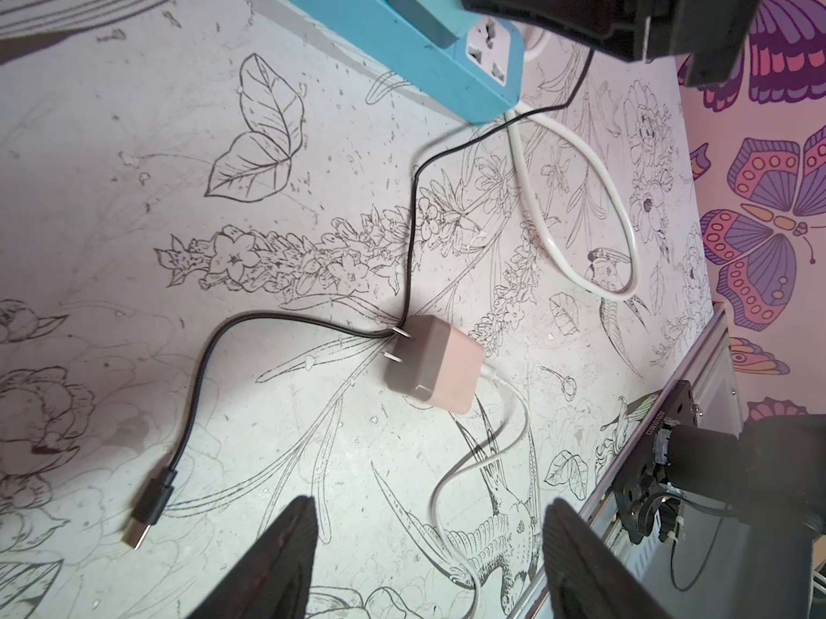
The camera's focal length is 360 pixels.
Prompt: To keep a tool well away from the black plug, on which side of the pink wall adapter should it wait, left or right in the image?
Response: Right

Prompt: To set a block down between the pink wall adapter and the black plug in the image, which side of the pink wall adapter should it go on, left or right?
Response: Left

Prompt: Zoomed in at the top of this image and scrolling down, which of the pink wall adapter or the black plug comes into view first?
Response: The pink wall adapter

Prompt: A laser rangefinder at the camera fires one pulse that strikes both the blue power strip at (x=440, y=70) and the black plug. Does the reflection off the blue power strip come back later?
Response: Yes

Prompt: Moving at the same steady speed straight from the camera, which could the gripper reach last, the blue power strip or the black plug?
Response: The blue power strip

